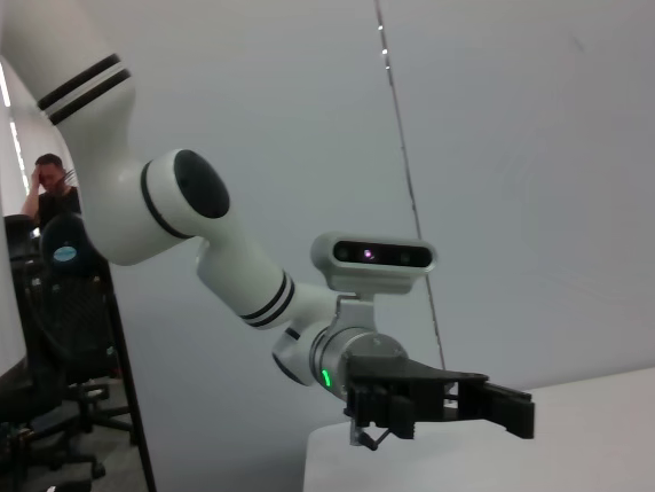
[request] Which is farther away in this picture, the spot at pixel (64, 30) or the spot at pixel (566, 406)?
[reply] the spot at pixel (566, 406)
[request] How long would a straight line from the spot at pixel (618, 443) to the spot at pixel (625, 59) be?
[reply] roughly 45.5 centimetres
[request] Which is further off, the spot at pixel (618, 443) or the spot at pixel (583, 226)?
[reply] the spot at pixel (583, 226)
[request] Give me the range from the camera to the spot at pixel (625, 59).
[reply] roughly 85.5 centimetres
